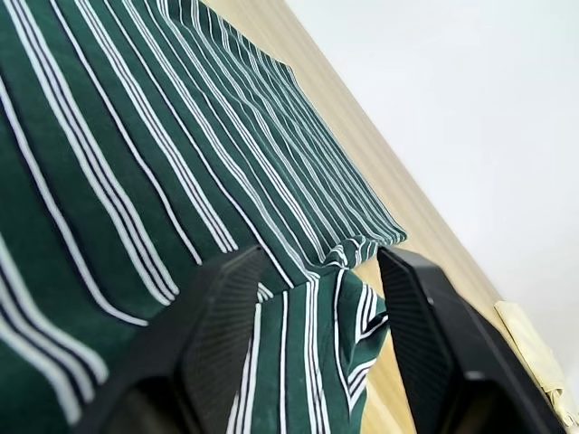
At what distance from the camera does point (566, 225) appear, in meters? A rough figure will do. 0.54 meters
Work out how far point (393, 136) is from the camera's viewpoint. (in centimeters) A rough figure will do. 65 centimeters
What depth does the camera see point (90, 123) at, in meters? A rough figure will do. 0.14 meters
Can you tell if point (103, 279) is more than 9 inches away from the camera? no
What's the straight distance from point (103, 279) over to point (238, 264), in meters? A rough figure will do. 0.06 meters
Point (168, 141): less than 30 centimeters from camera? yes
